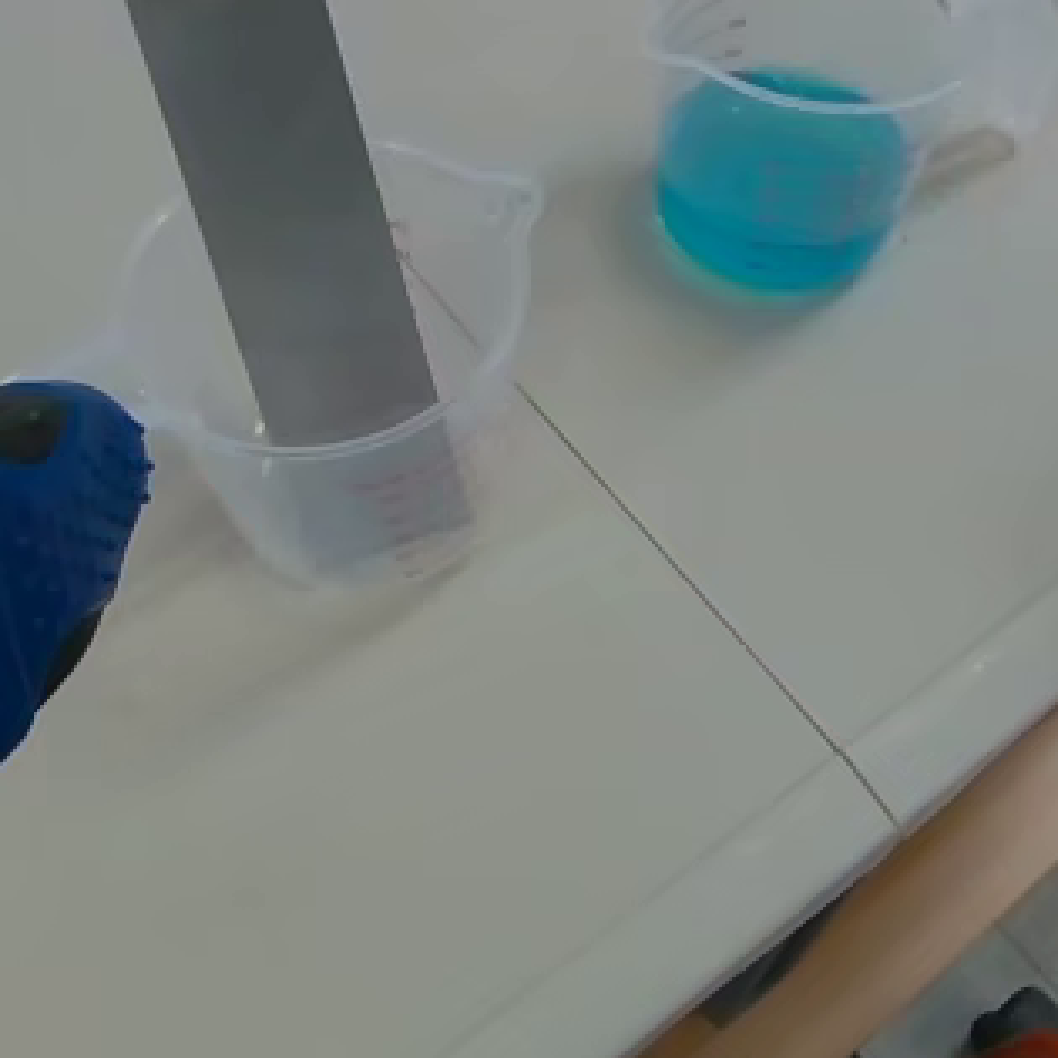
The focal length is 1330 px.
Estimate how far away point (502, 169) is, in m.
0.442
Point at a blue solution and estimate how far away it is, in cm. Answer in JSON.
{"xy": [780, 199], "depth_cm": 37.4}
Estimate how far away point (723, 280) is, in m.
0.416
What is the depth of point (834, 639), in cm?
34.8
